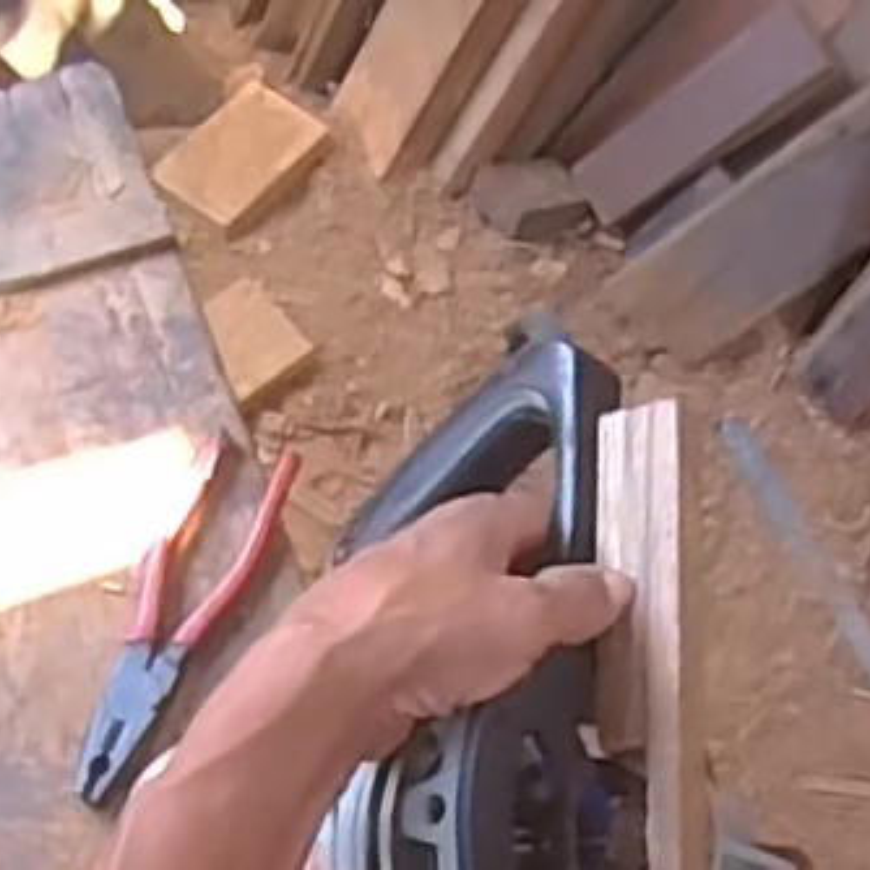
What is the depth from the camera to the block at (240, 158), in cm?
149.2
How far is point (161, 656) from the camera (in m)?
0.705
